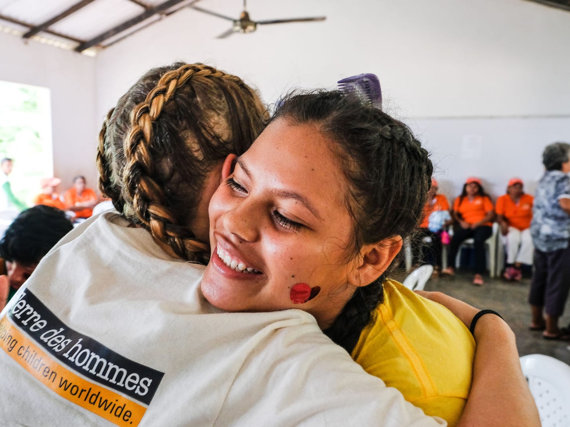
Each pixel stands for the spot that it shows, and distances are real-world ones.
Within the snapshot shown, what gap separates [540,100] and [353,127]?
280 inches

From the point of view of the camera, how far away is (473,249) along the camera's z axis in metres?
6.65

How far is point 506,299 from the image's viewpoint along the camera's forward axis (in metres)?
5.31

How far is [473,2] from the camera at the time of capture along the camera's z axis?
6920mm

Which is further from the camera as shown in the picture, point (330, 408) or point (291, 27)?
point (291, 27)

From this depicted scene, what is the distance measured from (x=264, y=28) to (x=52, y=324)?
7987 mm

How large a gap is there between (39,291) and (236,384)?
1.29 feet

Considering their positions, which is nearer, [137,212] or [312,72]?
[137,212]

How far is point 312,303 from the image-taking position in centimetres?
78

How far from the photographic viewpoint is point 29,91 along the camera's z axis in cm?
863

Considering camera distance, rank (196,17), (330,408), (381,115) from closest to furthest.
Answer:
(330,408), (381,115), (196,17)

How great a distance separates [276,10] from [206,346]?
8.23m

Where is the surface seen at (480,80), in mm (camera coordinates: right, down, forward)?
(2923, -1989, 6930)

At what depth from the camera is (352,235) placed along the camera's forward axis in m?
0.75

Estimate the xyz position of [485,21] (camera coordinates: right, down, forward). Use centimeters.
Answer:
(299, -286, 688)

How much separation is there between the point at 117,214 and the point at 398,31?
725 centimetres

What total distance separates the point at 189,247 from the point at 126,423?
1.04 feet

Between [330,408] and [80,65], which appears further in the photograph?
[80,65]

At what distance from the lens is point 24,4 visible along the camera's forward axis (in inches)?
262

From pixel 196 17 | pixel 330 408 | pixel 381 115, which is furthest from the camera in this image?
pixel 196 17

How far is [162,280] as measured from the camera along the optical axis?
0.72 meters

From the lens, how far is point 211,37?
833 centimetres

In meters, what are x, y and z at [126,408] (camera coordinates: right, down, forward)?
(-0.21, 0.26, 0.61)
